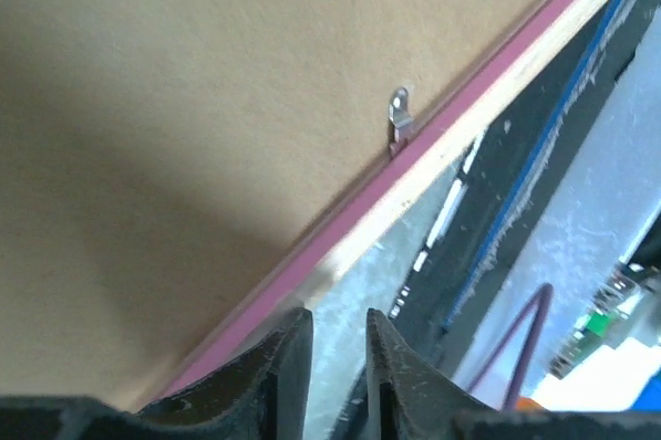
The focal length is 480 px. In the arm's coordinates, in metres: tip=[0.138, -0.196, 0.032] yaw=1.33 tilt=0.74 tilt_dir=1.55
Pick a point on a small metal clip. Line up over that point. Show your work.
Small metal clip: pixel (401, 121)
Going straight down, the gripper lands at: (313, 294)
Offset right in the image: about 0.043 m
Offset up in the image: about 0.044 m
Image right, in the arm's axes = (cos(yaw), sin(yaw)) = (cos(1.33), sin(1.33)) = (0.238, 0.971)
Image up, in the arm's axes = (-sin(yaw), cos(yaw)) = (-0.971, 0.238)
Move = offset right * image right + offset up * image up = 0.043 * (0.238, 0.971) + 0.044 * (-0.971, 0.238) = (-0.032, 0.052) m
Target = tip + move = (0.138, -0.196) + (-0.032, 0.052) = (0.106, -0.144) m
Length of the move = sqrt((-0.032)^2 + 0.052^2) = 0.061 m
Lined up to begin with (within 0.02 m)? 0.061 >= 0.02, so no
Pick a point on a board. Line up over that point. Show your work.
Board: pixel (137, 137)
Going straight down, the gripper lands at: (313, 294)
Offset right in the image: about -0.036 m
Offset up in the image: about 0.066 m
Image right, in the arm's axes = (cos(yaw), sin(yaw)) = (cos(1.33), sin(1.33)) = (0.238, 0.971)
Image up, in the arm's axes = (-sin(yaw), cos(yaw)) = (-0.971, 0.238)
Move = offset right * image right + offset up * image up = -0.036 * (0.238, 0.971) + 0.066 * (-0.971, 0.238) = (-0.073, -0.019) m
Target = tip + move = (0.138, -0.196) + (-0.073, -0.019) = (0.065, -0.215) m
Length of the move = sqrt((-0.073)^2 + (-0.019)^2) = 0.075 m
Lined up to begin with (within 0.02 m)? 0.075 >= 0.02, so no
